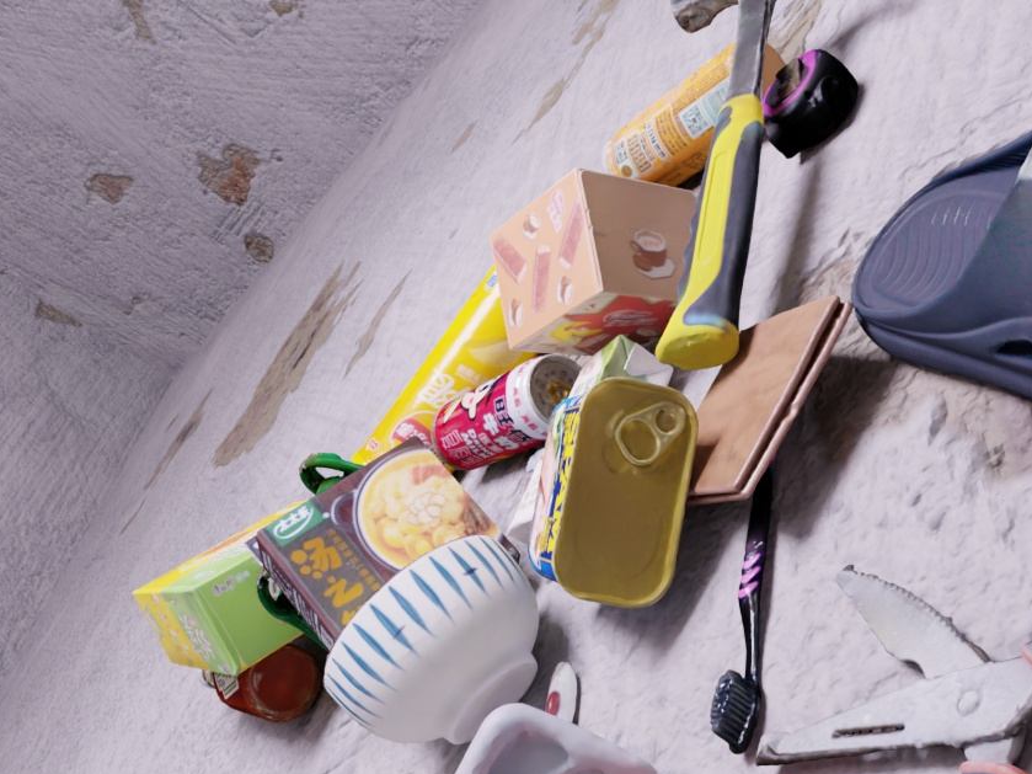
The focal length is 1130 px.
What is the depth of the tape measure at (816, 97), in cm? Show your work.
Opposite edges: (844, 65), (768, 141)
Real size across the view ≈ 6.5 cm
Size in pixels = √((844 − 768)² + (141 − 65)²) = 107 px
Depth = focal length × real size ÷ size in pixels = 1130 × 6.5 ÷ 107 = 68.6 cm
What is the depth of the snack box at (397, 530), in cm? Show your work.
Opposite edges: (280, 595), (465, 491)
Real size across the view ≈ 12.4 cm
Size in pixels = √((465 − 280)² + (595 − 491)²) = 212 px
Depth = focal length × real size ÷ size in pixels = 1130 × 12.4 ÷ 212 = 66.1 cm
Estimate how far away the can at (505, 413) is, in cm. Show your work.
Opposite edges: (433, 447), (581, 368)
Real size across the view ≈ 11.4 cm
Size in pixels = √((581 − 433)² + (447 − 368)²) = 168 px
Depth = focal length × real size ÷ size in pixels = 1130 × 11.4 ÷ 168 = 76.7 cm
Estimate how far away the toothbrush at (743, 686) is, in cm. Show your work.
Opposite edges: (773, 467), (722, 740)
Real size across the view ≈ 12.0 cm
Size in pixels = √((773 − 722)² + (740 − 467)²) = 278 px
Depth = focal length × real size ÷ size in pixels = 1130 × 12.0 ÷ 278 = 48.8 cm
